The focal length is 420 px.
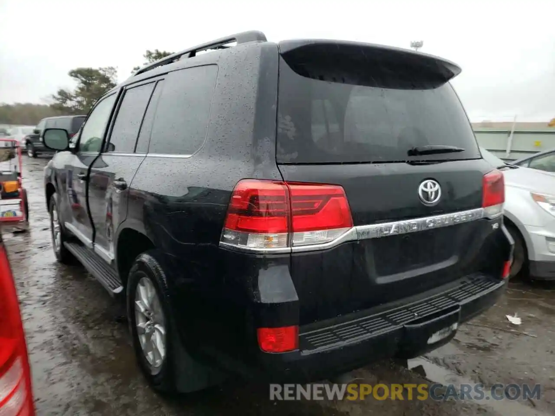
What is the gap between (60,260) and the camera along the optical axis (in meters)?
4.92

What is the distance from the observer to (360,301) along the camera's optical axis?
1920 millimetres

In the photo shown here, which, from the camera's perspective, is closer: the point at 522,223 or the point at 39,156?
the point at 522,223

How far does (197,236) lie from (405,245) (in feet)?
3.27

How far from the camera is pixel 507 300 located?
405cm

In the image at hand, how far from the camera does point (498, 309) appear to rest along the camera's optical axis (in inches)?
152

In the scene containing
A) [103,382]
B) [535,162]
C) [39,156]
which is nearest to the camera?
[103,382]

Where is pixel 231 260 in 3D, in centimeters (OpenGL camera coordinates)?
(-19, -22, -174)

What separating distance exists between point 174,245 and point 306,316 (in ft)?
2.50

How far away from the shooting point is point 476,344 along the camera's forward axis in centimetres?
322

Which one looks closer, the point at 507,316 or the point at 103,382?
the point at 103,382

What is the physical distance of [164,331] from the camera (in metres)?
2.20

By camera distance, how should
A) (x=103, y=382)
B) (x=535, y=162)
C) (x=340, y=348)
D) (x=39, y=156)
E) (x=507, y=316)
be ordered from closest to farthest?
(x=340, y=348) → (x=103, y=382) → (x=507, y=316) → (x=535, y=162) → (x=39, y=156)

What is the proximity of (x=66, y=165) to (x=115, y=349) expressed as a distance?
2131mm

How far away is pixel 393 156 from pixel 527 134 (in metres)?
10.9

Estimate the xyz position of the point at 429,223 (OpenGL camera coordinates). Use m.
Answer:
(0.76, -0.08, -2.08)

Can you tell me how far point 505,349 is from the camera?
3154 mm

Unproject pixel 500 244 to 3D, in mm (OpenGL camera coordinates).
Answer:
(1350, -220, -2523)

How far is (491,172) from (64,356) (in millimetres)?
3084

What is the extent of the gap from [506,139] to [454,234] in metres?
10.8

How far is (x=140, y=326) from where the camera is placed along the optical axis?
254cm

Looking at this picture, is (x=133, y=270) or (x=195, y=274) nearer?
(x=195, y=274)

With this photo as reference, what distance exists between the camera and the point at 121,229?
271 centimetres
